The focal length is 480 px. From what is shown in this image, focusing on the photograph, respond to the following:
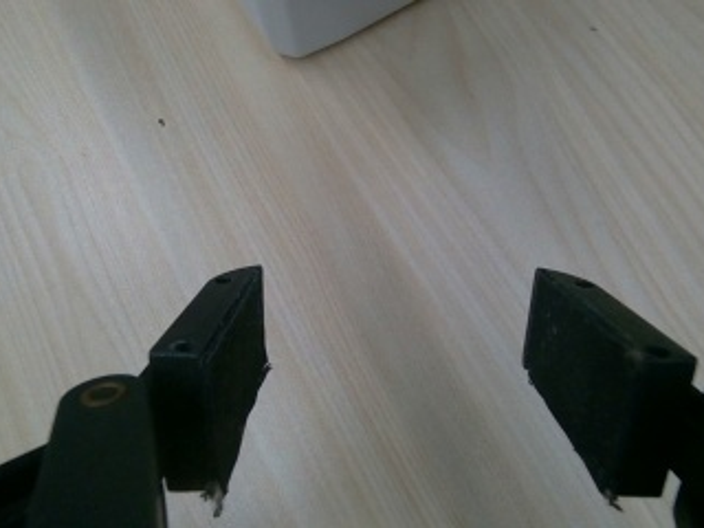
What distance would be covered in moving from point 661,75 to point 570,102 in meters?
0.041

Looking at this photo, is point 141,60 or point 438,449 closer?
point 438,449

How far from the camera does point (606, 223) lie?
7.60 inches

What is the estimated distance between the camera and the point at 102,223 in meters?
0.192

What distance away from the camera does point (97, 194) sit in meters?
0.194

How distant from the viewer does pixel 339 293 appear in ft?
0.619

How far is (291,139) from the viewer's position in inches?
7.78

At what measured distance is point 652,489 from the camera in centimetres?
7.3

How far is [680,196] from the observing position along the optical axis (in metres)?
0.194

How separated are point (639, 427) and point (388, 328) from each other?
0.120 meters

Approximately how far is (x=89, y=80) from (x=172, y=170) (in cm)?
5.5

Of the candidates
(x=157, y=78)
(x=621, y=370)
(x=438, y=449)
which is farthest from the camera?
(x=157, y=78)

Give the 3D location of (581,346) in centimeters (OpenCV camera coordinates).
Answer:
(3.9, 1.4, 8.2)

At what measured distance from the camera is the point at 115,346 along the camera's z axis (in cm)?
18.5

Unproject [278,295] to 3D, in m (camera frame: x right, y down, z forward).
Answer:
(-0.029, 0.013, 0.188)

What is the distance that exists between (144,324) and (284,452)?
74 millimetres

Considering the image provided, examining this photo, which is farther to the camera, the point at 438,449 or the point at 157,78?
the point at 157,78

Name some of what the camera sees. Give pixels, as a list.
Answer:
- box (324,20)
